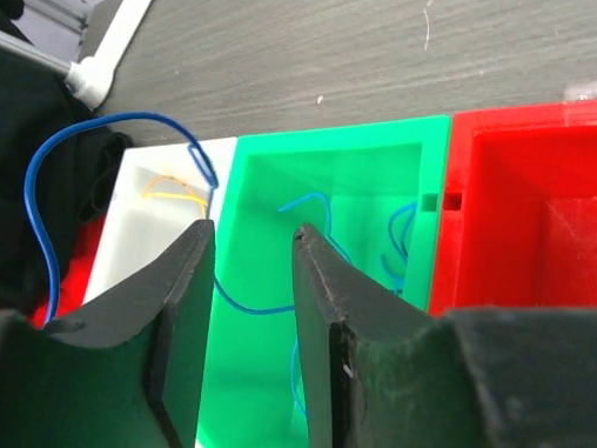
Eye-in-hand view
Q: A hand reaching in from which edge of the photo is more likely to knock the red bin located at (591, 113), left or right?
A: right
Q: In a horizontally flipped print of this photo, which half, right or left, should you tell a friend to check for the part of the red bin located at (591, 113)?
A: left
